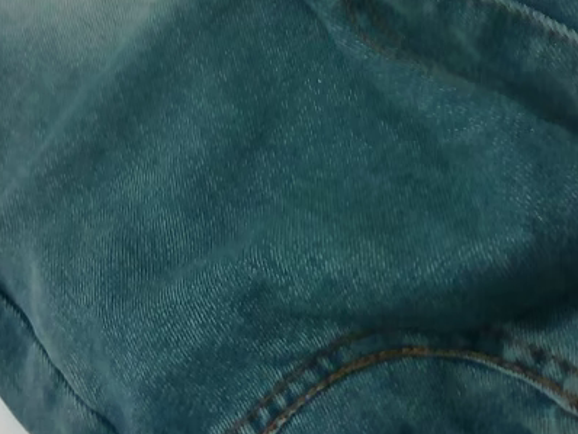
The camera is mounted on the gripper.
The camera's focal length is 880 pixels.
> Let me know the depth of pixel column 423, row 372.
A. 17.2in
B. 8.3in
B.
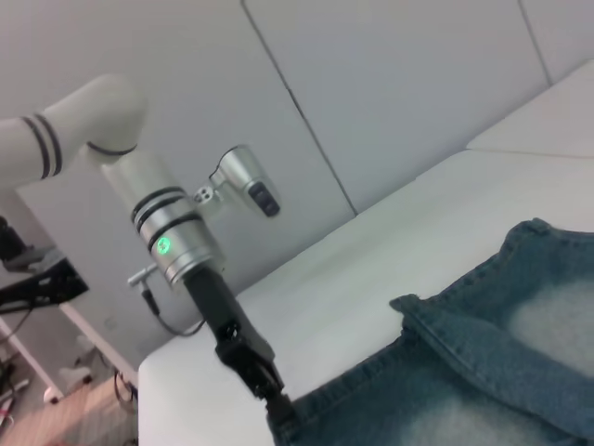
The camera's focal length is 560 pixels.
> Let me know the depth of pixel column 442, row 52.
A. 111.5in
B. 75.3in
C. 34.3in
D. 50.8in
C.
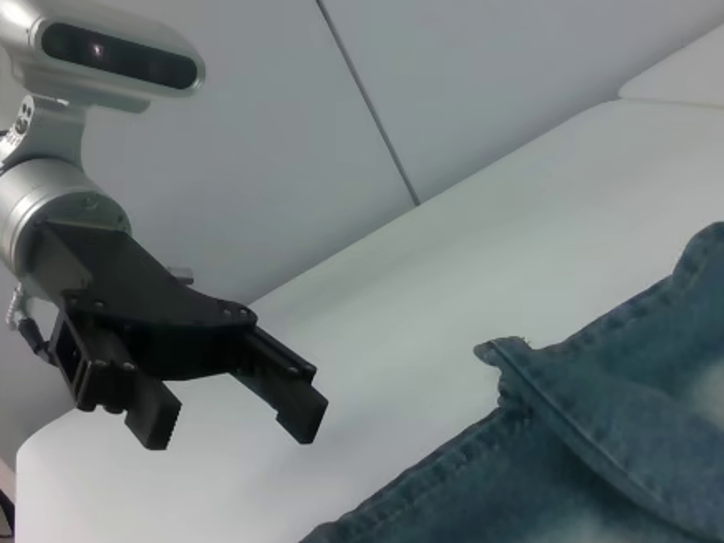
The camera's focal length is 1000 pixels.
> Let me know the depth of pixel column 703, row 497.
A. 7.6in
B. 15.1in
B.
